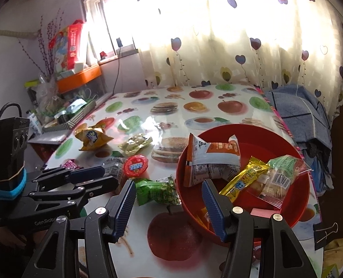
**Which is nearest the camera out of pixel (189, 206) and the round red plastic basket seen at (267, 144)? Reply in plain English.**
That would be pixel (189, 206).

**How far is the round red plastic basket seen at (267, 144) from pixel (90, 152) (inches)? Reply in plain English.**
About 16.9 in.

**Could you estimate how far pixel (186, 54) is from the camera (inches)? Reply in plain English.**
About 21.2 in.

